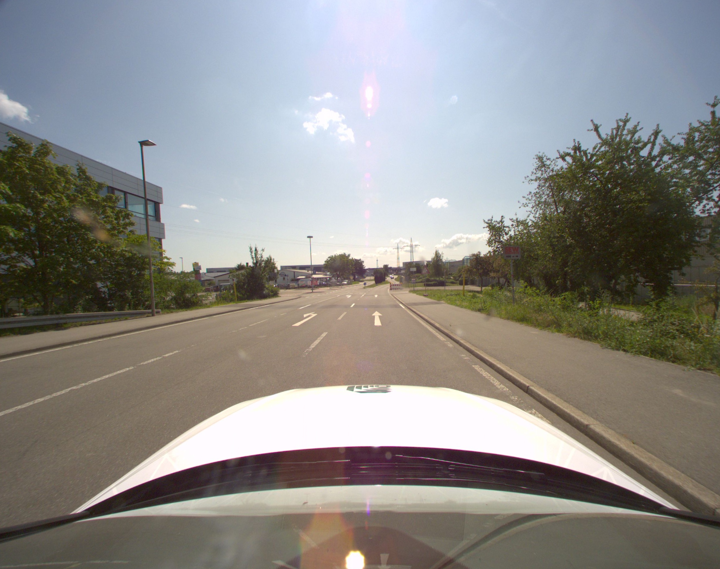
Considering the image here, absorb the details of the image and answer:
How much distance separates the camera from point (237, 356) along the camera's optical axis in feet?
19.2

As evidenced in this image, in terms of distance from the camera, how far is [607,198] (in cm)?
898

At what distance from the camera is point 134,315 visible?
12.4 m

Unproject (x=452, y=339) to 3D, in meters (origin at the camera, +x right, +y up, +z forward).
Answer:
(2.31, -1.48, 7.11)

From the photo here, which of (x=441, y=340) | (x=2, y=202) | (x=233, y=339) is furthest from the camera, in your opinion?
(x=2, y=202)

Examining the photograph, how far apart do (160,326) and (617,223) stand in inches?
630

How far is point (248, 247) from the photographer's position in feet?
88.2

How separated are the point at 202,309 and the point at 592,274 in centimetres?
1975

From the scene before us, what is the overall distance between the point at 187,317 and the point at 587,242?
54.0ft

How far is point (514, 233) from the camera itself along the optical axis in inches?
612

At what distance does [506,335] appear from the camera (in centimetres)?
685

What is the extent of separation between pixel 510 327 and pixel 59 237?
743 inches

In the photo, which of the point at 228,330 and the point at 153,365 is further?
the point at 228,330

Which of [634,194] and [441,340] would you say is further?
[634,194]

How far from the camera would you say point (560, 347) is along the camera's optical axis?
5.43 metres

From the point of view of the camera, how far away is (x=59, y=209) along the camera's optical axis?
10.7 m

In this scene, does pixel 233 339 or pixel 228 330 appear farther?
pixel 228 330

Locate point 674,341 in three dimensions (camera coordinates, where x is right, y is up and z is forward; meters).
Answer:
(5.18, -0.97, 4.52)

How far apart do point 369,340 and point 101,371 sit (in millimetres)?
5490

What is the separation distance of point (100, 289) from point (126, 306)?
1195 millimetres

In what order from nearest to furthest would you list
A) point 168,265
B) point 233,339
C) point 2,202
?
point 233,339 → point 2,202 → point 168,265

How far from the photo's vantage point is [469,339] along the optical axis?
6.62 m

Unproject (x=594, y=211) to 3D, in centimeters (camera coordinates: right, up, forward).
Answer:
(808, 248, 950)
